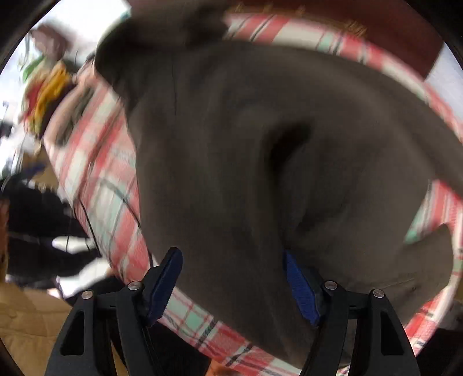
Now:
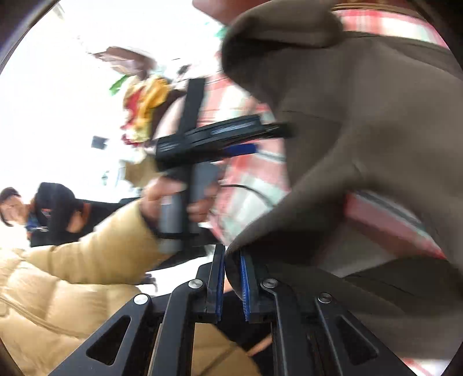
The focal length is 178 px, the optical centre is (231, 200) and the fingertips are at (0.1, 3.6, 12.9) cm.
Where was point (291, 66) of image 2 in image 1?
[156, 66]
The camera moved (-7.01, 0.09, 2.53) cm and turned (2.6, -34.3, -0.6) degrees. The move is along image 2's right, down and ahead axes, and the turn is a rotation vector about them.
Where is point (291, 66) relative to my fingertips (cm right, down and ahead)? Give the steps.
Same point in image 1: (156, 66)
Lens distortion: too large to triangulate
Depth: about 19.9 cm
Right of the camera: about 8.9 cm
Down from the camera: about -20.0 cm
From the fingertips = (right, down, depth) - fingertips = (8.9, -20.0, 19.9) - (0.1, 3.6, 12.9) = (8.8, -23.6, 7.0) cm
Between the fingers? no
